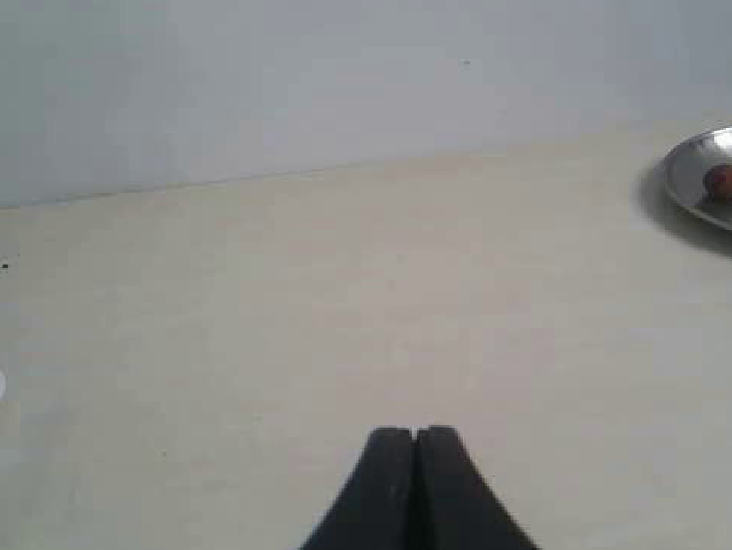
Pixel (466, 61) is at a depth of 64.1 centimeters.
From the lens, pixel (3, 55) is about 62.3 centimeters away.
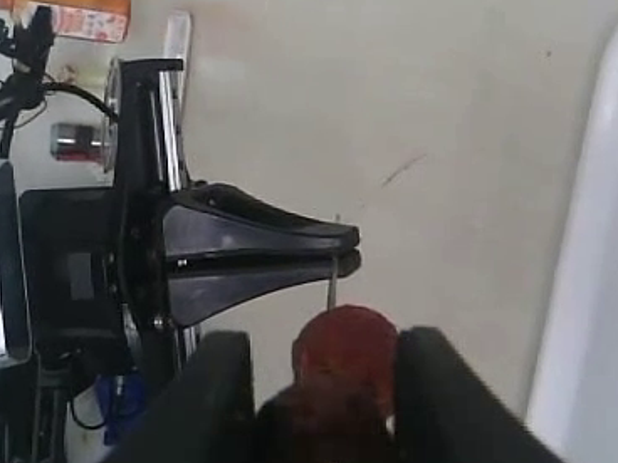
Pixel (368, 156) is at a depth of 57.9 centimeters.
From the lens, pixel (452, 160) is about 47.3 centimeters away.
